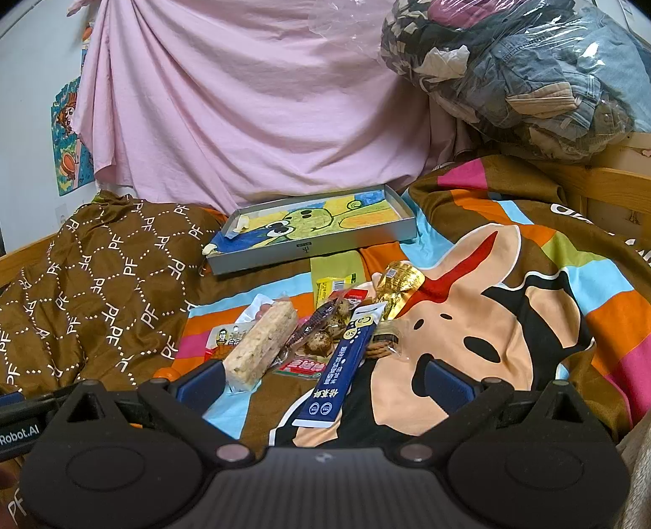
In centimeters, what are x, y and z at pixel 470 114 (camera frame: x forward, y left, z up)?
(52.1, -28.3, 30.3)

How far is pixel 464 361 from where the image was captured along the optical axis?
0.821 ft

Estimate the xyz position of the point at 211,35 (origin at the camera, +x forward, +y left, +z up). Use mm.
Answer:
(597, 285, 588)

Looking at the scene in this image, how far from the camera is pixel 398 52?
1.553ft

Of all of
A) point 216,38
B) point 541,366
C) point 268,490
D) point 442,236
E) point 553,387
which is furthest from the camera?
point 216,38

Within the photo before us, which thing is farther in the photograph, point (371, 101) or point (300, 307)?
point (371, 101)

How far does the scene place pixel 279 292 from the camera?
0.459 meters

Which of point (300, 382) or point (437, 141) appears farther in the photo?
point (437, 141)

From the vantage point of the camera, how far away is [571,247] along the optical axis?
0.267 m

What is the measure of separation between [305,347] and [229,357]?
0.307 ft

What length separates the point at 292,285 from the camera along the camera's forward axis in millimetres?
467

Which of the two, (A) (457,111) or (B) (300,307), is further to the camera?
(A) (457,111)

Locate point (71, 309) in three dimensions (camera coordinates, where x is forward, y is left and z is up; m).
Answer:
(0.381, 0.414, -0.063)

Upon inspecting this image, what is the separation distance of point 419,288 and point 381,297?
0.054 metres

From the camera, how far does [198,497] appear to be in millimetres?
38

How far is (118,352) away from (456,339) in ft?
1.388

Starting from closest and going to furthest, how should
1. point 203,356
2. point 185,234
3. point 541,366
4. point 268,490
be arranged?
point 268,490, point 541,366, point 203,356, point 185,234

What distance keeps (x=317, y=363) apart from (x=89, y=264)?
1.504 ft

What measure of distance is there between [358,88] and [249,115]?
0.269 m

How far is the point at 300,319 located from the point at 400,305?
13.4 centimetres

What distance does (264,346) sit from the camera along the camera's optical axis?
338 mm

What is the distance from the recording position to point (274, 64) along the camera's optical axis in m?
0.632

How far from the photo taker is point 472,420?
63mm
